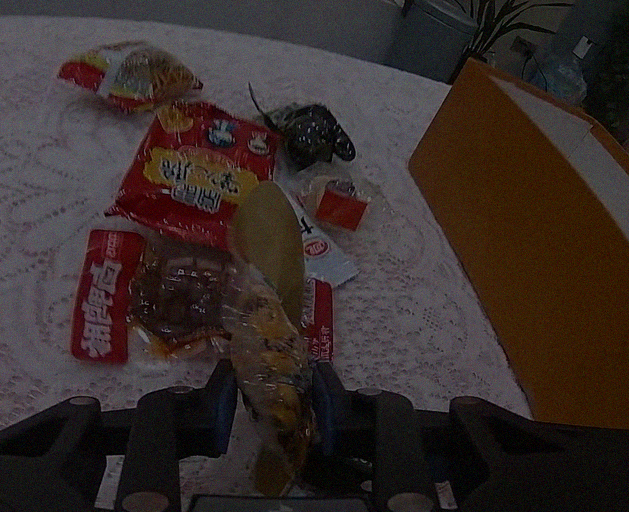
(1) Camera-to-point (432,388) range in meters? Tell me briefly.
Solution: 0.243 metres, roughly.
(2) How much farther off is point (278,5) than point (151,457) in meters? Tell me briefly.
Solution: Around 1.269 metres, I think.
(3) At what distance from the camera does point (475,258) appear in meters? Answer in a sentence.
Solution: I'd say 0.315 metres.
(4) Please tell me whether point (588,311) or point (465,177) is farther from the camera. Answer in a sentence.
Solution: Point (465,177) is deeper.
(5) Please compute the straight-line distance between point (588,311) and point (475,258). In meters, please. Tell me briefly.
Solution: 0.102 metres or so.
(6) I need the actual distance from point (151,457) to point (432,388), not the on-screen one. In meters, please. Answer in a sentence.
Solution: They're about 0.200 metres apart.
